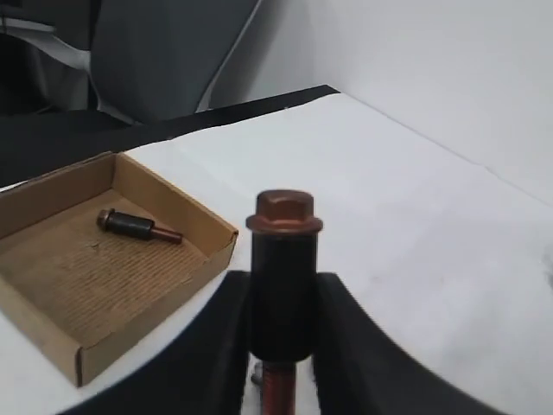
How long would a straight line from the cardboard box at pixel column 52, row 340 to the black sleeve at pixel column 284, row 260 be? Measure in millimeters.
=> 217mm or so.
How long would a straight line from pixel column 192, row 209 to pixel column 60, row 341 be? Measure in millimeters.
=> 150mm or so.
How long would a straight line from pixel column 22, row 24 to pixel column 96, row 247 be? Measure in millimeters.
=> 797mm or so.
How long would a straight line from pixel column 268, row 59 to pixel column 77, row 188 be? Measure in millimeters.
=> 577mm or so.
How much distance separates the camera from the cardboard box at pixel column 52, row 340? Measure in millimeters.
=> About 259mm from the camera.
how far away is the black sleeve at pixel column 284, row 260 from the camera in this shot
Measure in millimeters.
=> It's about 107mm away.
